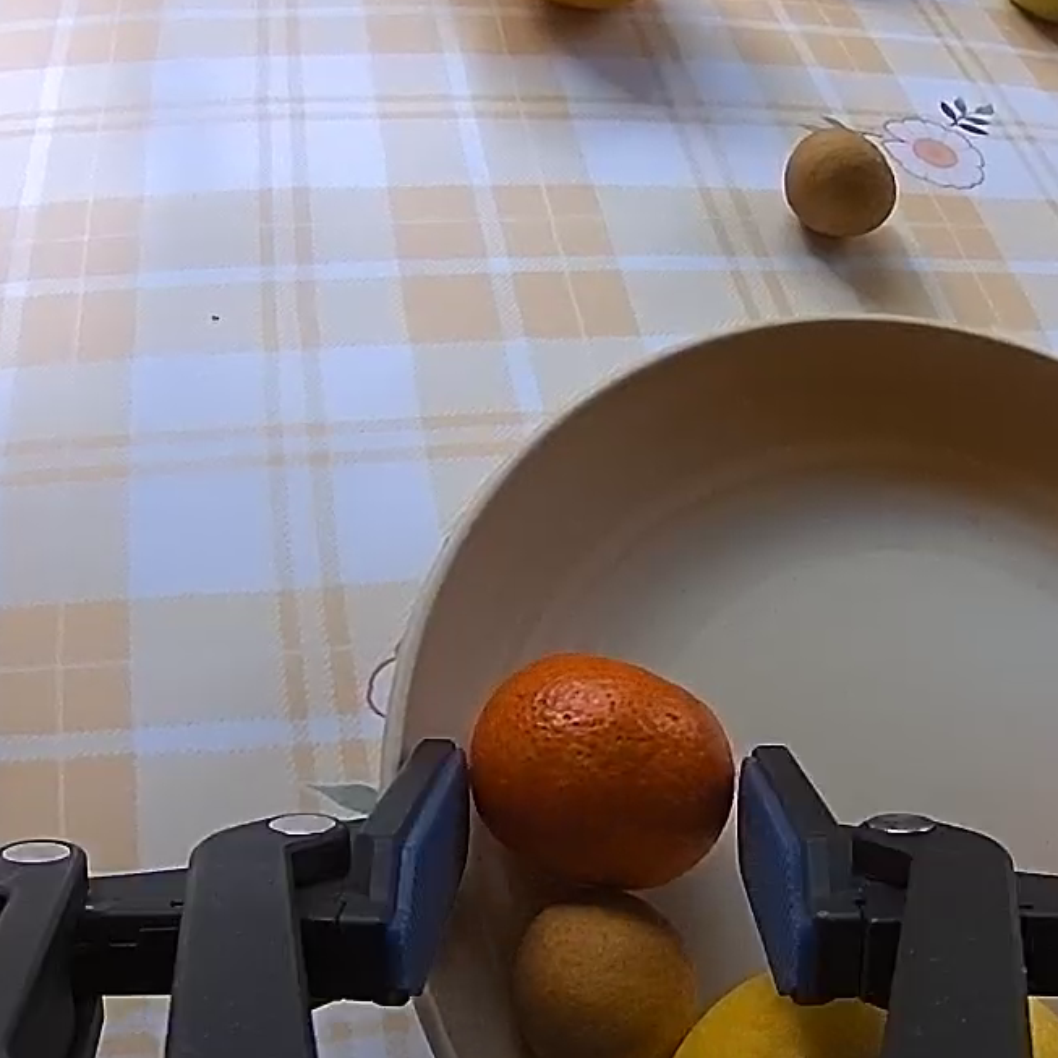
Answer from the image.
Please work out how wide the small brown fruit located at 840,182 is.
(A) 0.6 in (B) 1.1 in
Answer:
(B) 1.1 in
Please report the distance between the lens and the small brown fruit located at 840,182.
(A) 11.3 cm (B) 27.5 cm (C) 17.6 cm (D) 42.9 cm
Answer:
(B) 27.5 cm
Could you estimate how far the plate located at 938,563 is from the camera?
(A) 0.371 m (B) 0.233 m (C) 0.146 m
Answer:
(B) 0.233 m
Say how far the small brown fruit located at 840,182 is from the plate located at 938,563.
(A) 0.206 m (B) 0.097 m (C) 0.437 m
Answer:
(B) 0.097 m
